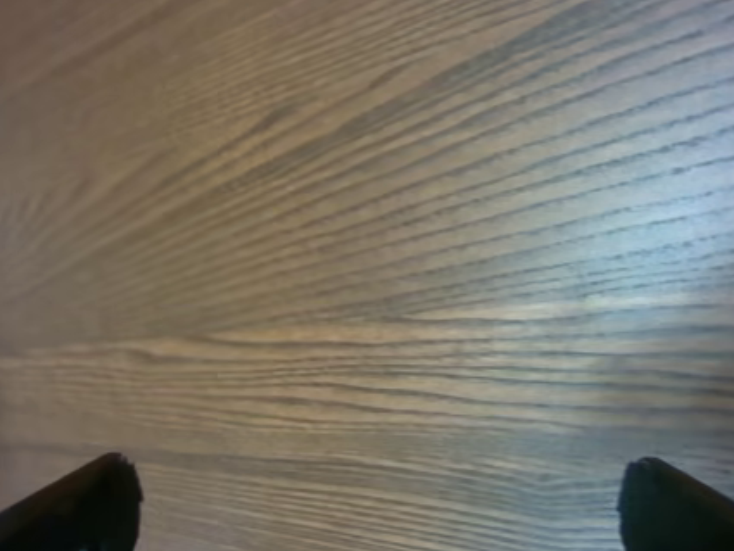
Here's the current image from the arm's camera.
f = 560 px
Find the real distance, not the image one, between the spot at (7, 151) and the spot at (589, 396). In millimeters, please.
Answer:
Somewhere around 477 millimeters.
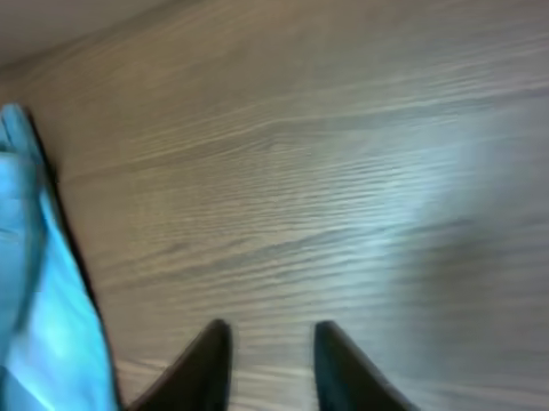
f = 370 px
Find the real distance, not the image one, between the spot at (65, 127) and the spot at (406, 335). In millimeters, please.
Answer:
Somewhere around 436 millimeters.
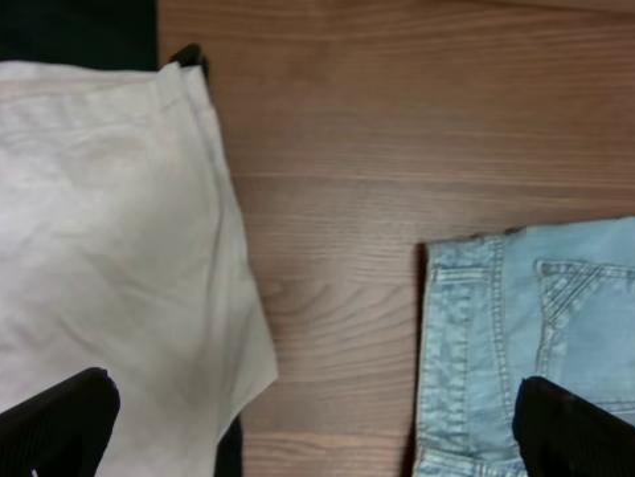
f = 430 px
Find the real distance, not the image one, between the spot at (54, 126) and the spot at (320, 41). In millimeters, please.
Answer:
Somewhere around 225 millimeters.
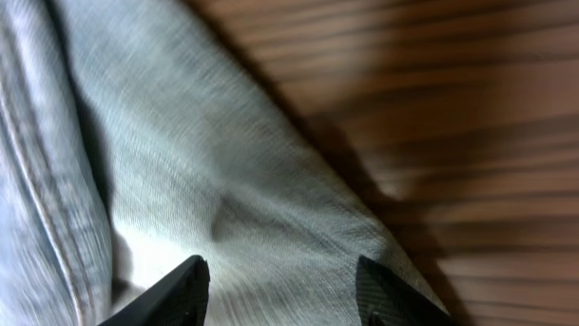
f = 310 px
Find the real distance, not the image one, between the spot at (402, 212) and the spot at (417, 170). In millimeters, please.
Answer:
Somewhere around 13 millimeters.
